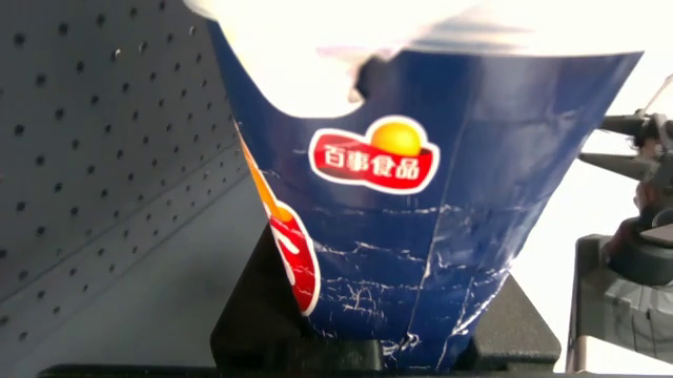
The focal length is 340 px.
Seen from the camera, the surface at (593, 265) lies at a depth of 0.508 m.
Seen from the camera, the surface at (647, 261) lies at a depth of 0.456 m.
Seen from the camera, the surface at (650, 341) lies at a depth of 0.417 m.
